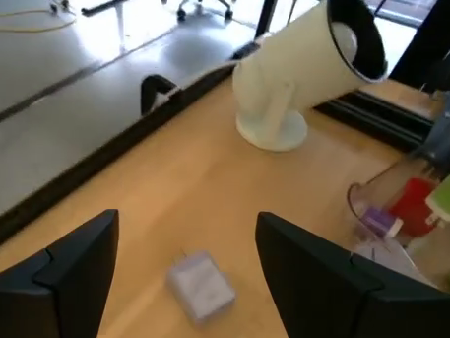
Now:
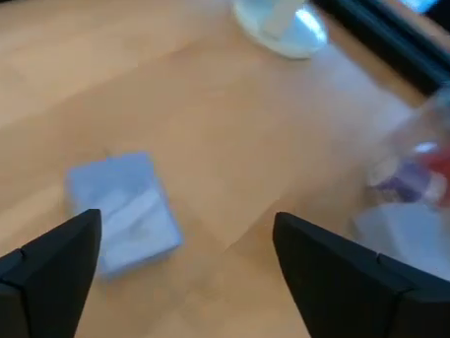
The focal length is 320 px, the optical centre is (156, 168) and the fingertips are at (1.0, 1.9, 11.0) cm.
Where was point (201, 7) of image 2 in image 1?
[216, 133]
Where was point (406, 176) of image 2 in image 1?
[373, 222]
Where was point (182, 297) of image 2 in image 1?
[245, 326]
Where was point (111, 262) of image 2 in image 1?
[199, 313]
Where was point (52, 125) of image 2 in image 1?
[149, 242]
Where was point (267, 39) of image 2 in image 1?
[265, 144]
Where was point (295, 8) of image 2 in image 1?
[279, 117]
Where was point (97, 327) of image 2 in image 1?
out of view
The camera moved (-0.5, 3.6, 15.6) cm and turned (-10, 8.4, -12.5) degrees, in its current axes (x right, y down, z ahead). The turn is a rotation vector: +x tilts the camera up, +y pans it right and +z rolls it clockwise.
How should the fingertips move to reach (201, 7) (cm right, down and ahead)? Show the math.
Match in image 1: (216, 133)
Lens distortion: small
With the camera's turn undone = (216, 133) rotated by (10, -8.4, 12.5) degrees = (182, 85)
Disparity in y = 85 − 7 = 78 px
Pixels from centre = 85 − 168 = -83 px
Depth = (focal length × move down − pixels from centre × move ahead) ÷ disparity = (320 × 3.6 − (-83) × 15.6) ÷ 78 = (1152 − (-1294.8)) ÷ 78 = 2446.8 ÷ 78 = 31.4 cm
Right of the camera ≈ 4.4 cm
Down from the camera ≈ -16.0 cm
Offset = (right, down, depth) − fingertips = (4.4, -16.0, 31.4) − (1.0, 1.9, 11.0) = (3.4, -17.9, 20.4) cm
Between the fingers? no
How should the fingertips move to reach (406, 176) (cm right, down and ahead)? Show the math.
Match in image 1: (373, 222)
Lens distortion: small
With the camera's turn undone = (373, 222) rotated by (10, -8.4, 12.5) degrees = (297, 200)
Disparity in x = 297 − 406 = -109 px
Pixels from centre = 297 − 156 = 141 px
Depth = (focal length × move right − pixels from centre × move ahead) ÷ disparity = (320 × (-0.5) − 141 × 15.6) ÷ (-109) = (-160 − 2199.6) ÷ (-109) = -2359.6 ÷ (-109) = 21.6 cm
Right of the camera ≈ 17.1 cm
Down from the camera ≈ 0.6 cm
Offset = (right, down, depth) − fingertips = (17.1, 0.6, 21.6) − (1.0, 1.9, 11.0) = (16.1, -1.3, 10.6) cm
Between the fingers? no
